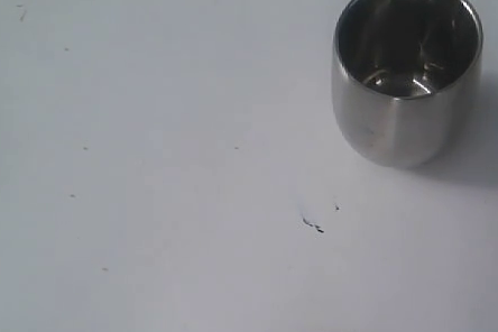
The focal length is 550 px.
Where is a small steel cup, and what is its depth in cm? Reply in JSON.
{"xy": [407, 43], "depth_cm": 29.9}
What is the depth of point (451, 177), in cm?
31.0
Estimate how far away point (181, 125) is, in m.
0.340
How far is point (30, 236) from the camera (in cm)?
31.8
